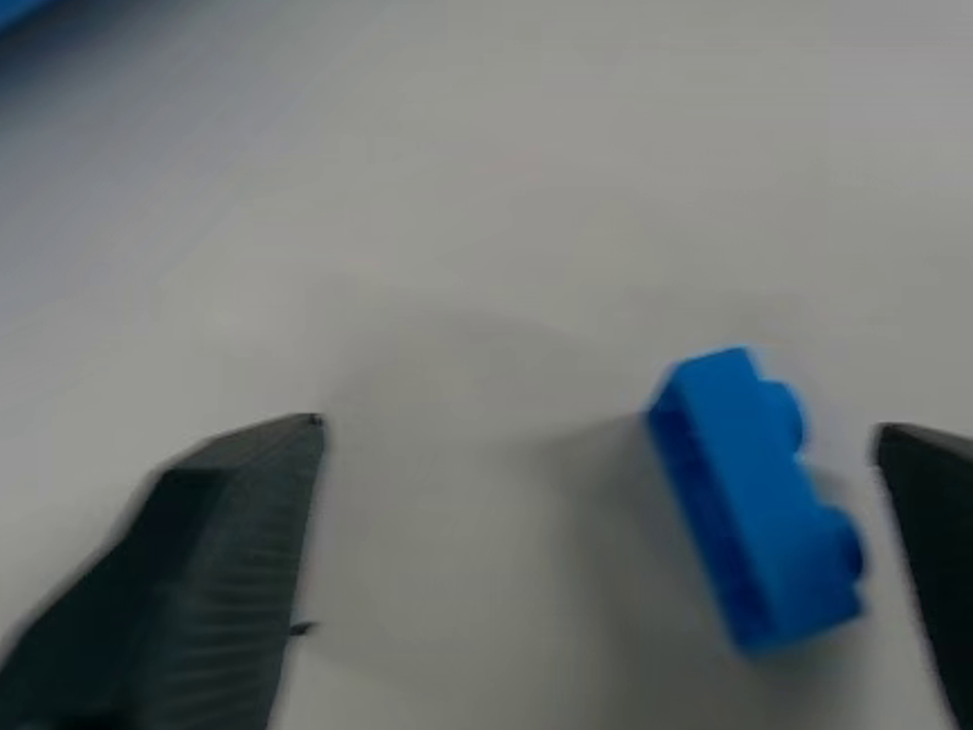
- Where along the depth axis is the small blue studded plastic brick near x=760, y=497, counting from the camera in inches? Format: JSON
- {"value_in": 3.7}
- I'd like the real length of the small blue studded plastic brick near x=760, y=497, please. [inches] Format: JSON
- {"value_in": 1.3}
